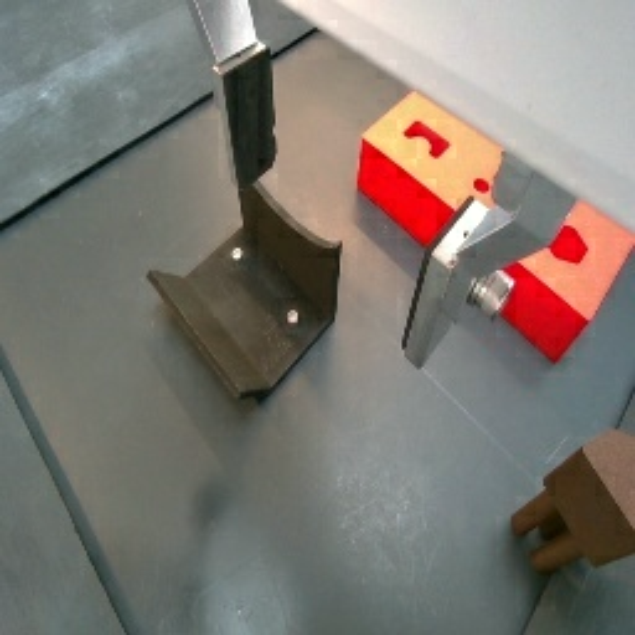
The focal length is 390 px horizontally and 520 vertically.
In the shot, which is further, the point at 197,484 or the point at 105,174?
the point at 105,174

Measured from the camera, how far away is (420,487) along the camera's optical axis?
28.1cm

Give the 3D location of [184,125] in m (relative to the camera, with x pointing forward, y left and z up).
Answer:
(0.462, 0.151, 0.173)

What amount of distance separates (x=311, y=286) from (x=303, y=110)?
22.3cm

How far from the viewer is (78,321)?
340mm

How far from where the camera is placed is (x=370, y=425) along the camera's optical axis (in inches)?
11.85

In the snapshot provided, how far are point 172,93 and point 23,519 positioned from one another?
0.37m

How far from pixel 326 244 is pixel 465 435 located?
15.4cm

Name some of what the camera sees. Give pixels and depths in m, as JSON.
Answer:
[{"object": "board", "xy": [249, 311], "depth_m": 0.338}]

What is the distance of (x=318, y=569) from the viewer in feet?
0.84

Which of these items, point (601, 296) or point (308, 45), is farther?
point (308, 45)

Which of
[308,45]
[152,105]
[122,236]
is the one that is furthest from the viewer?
[308,45]

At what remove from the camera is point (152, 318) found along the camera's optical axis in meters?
0.34

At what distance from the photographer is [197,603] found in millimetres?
247

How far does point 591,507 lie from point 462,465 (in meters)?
0.10

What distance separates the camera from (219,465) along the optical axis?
286 millimetres

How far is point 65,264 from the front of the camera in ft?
1.21

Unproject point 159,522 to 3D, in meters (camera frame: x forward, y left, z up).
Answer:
(0.269, 0.105, -0.108)
